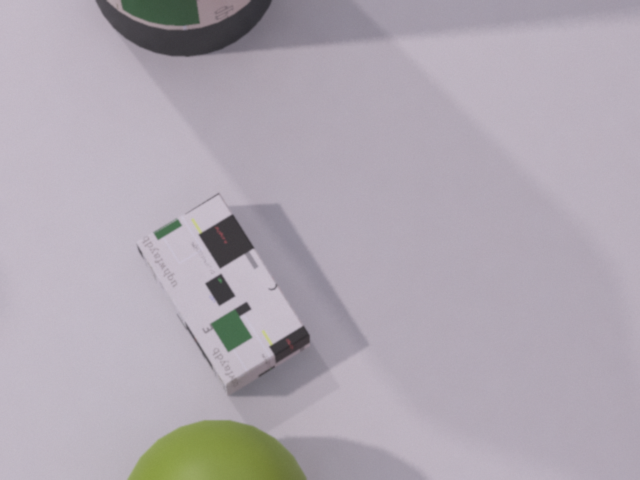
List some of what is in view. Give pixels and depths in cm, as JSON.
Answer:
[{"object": "box", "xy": [223, 294], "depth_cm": 117.7}]

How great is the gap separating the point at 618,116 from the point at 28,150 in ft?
0.877

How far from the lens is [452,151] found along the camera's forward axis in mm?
1218

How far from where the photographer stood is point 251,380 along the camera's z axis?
3.904ft

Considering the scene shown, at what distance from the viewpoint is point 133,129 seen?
122.1 cm

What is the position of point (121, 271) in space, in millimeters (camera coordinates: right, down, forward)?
(-89, 14, 1205)

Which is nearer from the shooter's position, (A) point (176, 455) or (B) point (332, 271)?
(A) point (176, 455)

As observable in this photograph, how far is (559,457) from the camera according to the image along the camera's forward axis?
3.889ft

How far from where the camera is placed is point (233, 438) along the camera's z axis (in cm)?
112.2

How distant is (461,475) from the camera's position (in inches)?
46.60

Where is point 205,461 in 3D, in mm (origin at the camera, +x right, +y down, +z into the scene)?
(-47, 91, 1112)

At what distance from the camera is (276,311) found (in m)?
1.175

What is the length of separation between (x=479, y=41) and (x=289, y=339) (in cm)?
16.9

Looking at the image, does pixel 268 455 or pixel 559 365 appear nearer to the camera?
pixel 268 455

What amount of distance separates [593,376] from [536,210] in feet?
0.260

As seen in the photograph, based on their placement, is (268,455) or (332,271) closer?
(268,455)

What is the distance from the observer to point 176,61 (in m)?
1.228

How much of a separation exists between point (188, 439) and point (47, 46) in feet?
0.701
